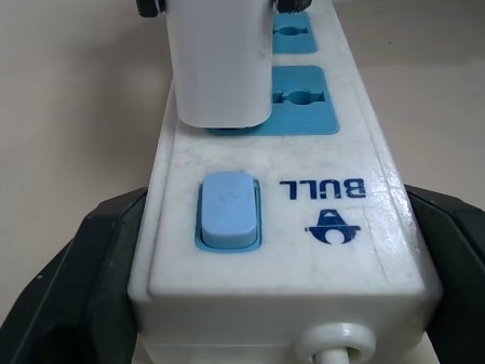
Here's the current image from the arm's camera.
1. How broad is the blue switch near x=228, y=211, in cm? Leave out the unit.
1.1
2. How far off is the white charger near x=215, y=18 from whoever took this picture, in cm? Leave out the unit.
8.3
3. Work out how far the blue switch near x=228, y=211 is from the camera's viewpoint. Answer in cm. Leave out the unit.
8.3
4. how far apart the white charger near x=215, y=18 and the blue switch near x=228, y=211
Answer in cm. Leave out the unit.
3.8
